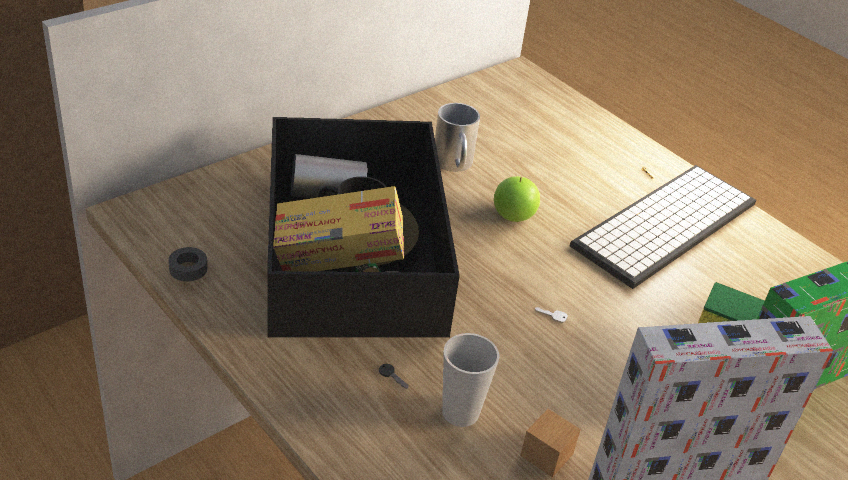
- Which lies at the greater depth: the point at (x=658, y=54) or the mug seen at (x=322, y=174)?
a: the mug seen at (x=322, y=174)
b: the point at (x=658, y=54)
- b
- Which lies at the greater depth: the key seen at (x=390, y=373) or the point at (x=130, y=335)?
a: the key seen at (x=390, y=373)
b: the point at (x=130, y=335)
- b
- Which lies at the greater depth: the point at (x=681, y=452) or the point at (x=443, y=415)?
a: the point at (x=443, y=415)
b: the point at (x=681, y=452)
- a
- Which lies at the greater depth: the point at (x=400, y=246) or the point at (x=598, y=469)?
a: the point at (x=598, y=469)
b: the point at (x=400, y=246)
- b
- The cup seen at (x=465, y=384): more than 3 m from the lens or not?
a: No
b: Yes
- a
